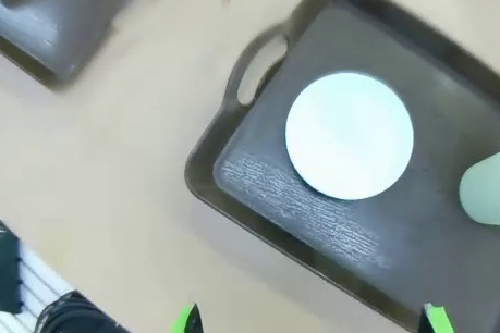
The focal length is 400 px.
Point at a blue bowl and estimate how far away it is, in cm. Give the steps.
Location: (349, 136)
Opposite edges: (285, 136), (413, 136)
Size in the image = 413 - 285 = 128 px
Real size: about 11.3 cm
Depth = focal length * real size / size in the image = 400 * 11.3 / 128 = 35.3 cm
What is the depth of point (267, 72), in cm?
39.2
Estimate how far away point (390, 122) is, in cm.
34.0
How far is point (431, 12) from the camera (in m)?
0.413
